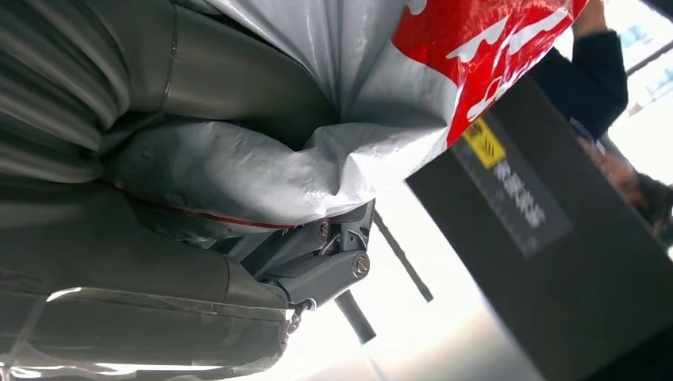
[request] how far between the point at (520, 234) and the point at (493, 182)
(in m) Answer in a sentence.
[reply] It's about 0.051 m.
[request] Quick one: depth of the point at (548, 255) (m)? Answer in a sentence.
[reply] It's about 0.293 m away.
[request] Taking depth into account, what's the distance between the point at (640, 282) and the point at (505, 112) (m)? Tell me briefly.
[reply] ~0.180 m
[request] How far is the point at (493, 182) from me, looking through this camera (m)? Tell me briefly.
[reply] 0.306 m or so.
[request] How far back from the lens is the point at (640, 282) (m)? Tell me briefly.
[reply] Roughly 0.282 m from the viewpoint.
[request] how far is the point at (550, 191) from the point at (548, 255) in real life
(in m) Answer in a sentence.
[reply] It comes to 0.056 m.
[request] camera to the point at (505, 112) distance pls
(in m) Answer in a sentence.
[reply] It's roughly 0.310 m from the lens.
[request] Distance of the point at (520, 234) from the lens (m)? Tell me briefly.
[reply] Around 0.298 m.
